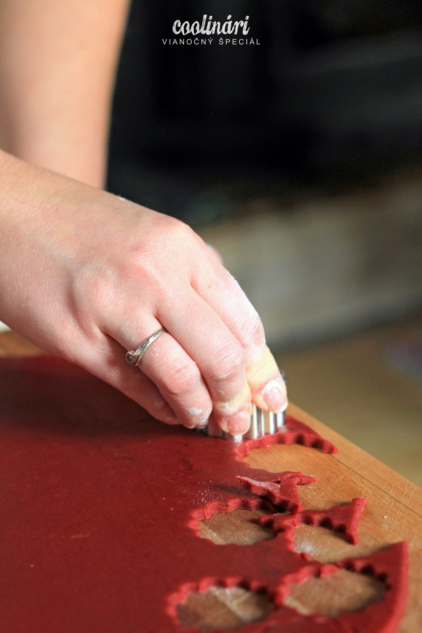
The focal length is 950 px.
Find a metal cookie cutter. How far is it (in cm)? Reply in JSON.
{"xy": [256, 425], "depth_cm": 43.1}
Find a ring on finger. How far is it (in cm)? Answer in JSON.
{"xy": [142, 348], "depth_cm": 40.1}
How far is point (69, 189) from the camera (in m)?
0.425
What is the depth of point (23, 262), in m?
0.415
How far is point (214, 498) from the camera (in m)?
0.384
